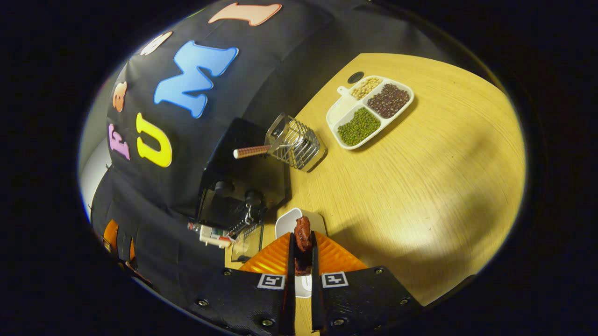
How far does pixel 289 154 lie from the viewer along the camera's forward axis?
313mm

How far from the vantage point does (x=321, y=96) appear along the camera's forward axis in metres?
0.397

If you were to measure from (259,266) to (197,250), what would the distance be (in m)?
1.144

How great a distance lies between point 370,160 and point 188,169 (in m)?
0.802

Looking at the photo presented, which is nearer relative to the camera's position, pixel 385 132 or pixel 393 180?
pixel 393 180

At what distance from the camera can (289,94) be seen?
447mm

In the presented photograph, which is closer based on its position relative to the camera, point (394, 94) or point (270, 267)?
point (270, 267)

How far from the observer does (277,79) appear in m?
0.401

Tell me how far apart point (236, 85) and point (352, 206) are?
53.2cm

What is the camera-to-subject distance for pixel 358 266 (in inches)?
2.90

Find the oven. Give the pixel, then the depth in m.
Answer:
(236,179), 0.262 m

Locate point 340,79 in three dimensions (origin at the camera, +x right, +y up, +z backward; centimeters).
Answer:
(11.6, 29.5, -33.6)

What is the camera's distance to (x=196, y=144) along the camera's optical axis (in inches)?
21.92

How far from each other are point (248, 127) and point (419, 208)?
16.86 inches

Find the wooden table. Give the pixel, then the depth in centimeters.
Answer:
(420, 186), 11.6 centimeters

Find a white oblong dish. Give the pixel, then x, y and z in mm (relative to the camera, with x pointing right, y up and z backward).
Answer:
(288, 220), at (-18, -88, -223)

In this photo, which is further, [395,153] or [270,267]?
[395,153]

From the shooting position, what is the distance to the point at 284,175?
1.286ft

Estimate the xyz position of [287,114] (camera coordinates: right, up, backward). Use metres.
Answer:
(-0.044, 0.233, -0.502)

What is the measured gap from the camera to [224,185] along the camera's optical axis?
0.254m

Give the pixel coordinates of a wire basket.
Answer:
(295, 145)
